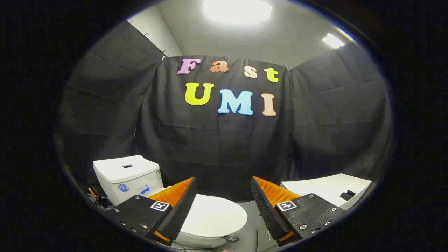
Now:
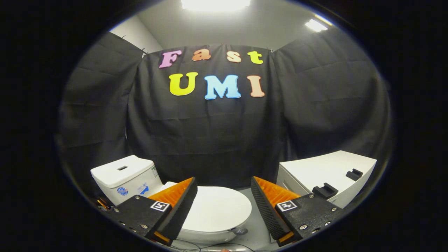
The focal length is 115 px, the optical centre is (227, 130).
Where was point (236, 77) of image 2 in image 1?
[250, 93]
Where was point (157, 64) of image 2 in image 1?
[176, 70]
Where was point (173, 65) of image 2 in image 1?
[191, 73]
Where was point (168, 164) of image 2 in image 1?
[172, 170]
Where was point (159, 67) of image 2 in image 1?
[177, 73]
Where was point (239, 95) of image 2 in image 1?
[251, 112]
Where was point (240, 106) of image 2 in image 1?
[251, 123]
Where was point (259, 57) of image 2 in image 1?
[275, 75]
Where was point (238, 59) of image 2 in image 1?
[255, 75]
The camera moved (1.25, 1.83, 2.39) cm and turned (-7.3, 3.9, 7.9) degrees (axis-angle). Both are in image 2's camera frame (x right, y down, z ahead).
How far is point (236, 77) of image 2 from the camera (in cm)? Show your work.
Match in image 1: (250, 93)
Lens distortion: too large to triangulate
Depth by eye ~ 116.8 cm
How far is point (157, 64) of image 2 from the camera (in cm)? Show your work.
Match in image 1: (176, 70)
Lens distortion: too large to triangulate
Depth by eye ~ 103.2 cm
